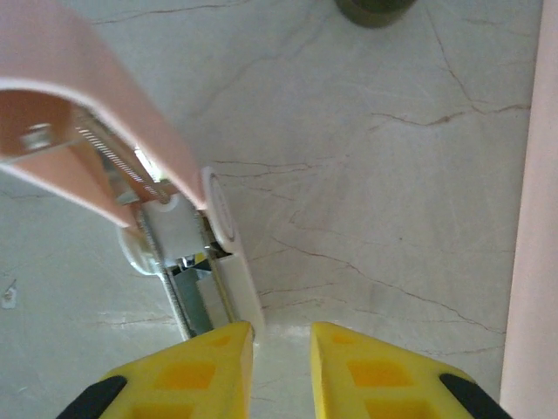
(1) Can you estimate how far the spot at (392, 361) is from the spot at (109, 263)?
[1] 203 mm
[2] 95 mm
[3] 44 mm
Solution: 2
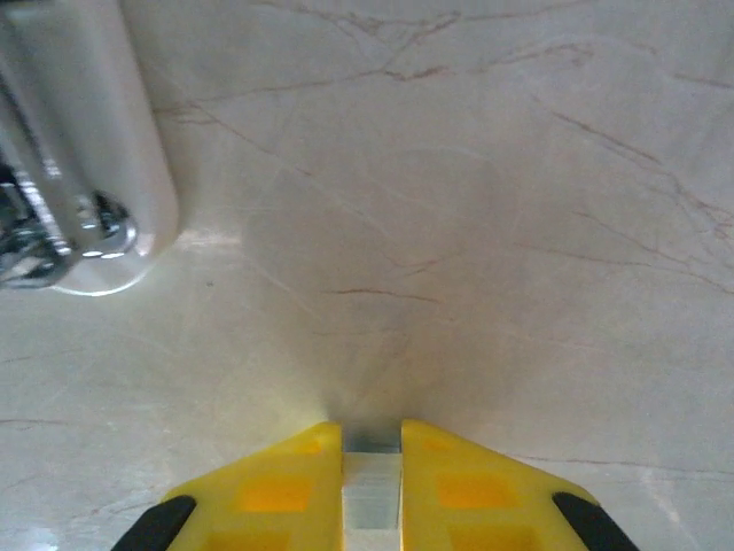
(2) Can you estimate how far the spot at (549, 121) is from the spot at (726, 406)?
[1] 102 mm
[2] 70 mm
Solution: 2
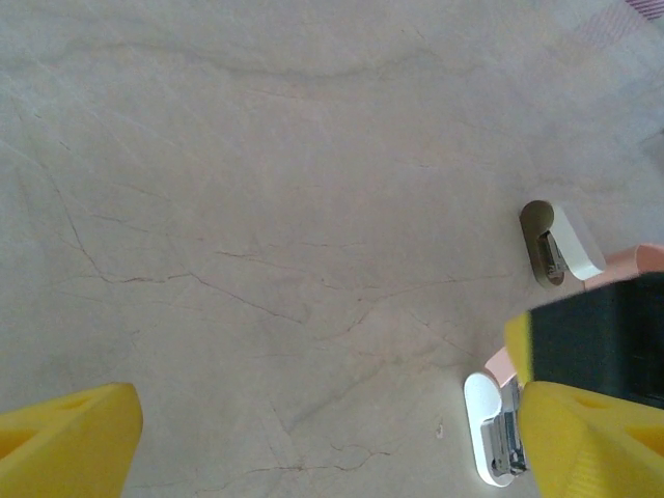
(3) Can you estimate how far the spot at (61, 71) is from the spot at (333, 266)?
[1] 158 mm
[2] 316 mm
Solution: 1
